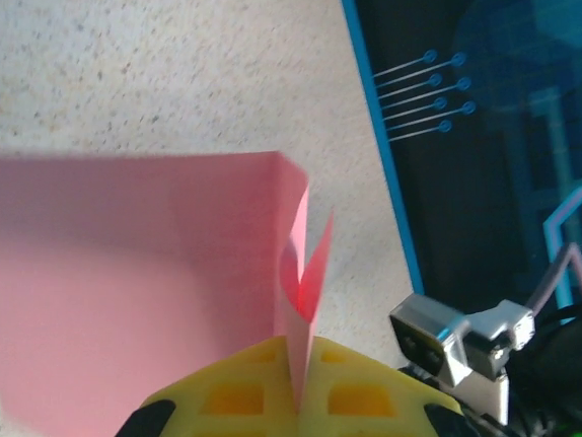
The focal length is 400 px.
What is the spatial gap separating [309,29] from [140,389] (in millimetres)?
447

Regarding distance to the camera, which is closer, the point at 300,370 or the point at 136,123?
the point at 300,370

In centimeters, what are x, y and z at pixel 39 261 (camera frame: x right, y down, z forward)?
(-13.5, 2.3, 21.0)

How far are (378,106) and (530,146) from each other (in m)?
0.240

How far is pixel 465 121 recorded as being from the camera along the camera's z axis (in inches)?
24.03

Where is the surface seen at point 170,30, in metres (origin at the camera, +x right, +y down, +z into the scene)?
(-0.098, -0.153, 0.318)

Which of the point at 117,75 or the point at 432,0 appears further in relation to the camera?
the point at 432,0

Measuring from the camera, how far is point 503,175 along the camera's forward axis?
60.3 cm

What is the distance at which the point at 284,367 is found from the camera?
7.5 cm

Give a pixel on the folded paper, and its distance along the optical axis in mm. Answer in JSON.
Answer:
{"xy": [121, 285], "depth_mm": 233}

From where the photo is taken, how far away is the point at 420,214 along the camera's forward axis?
69.3 cm

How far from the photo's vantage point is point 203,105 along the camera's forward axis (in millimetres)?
337

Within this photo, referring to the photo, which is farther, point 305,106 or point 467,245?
point 467,245

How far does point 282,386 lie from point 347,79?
555mm

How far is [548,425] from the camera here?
10.00 inches

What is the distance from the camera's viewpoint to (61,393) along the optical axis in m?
0.217

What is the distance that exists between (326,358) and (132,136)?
250 mm

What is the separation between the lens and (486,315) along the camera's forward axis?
216 mm
